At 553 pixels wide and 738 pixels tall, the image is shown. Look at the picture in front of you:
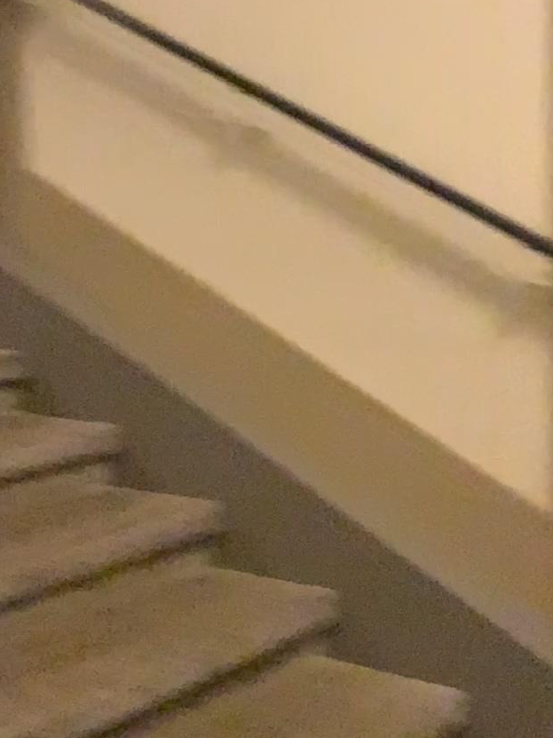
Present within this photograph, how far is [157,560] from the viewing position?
3143mm

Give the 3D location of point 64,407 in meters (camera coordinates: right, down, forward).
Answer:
(-0.53, 0.09, 3.60)

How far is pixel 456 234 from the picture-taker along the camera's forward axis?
3.11 metres

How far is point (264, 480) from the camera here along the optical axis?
336cm

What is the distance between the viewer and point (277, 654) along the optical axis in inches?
119

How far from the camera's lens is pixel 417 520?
10.5ft

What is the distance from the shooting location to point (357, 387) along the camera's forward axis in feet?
10.9

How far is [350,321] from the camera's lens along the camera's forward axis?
331 centimetres

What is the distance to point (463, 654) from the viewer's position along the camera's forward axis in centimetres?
304

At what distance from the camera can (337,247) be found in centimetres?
331
